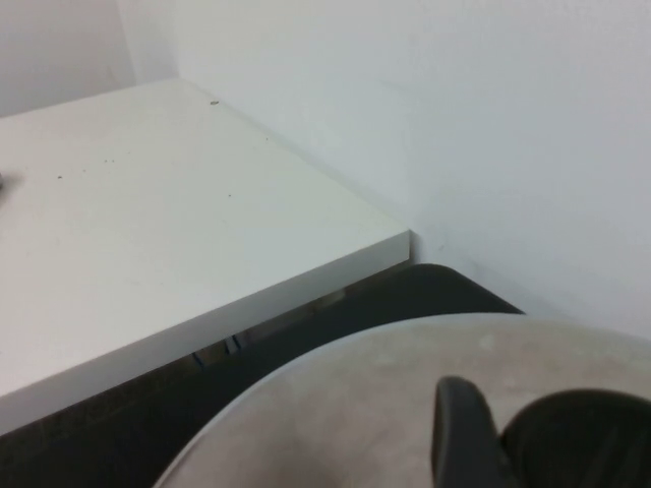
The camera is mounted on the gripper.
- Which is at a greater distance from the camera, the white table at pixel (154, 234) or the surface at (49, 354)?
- the white table at pixel (154, 234)
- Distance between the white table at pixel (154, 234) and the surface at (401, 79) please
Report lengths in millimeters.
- 267 mm
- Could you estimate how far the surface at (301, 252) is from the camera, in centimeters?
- 55.0 cm
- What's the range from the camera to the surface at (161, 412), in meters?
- 0.395 m
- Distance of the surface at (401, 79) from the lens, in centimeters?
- 50.0 cm
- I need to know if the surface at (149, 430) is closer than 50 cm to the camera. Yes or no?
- yes
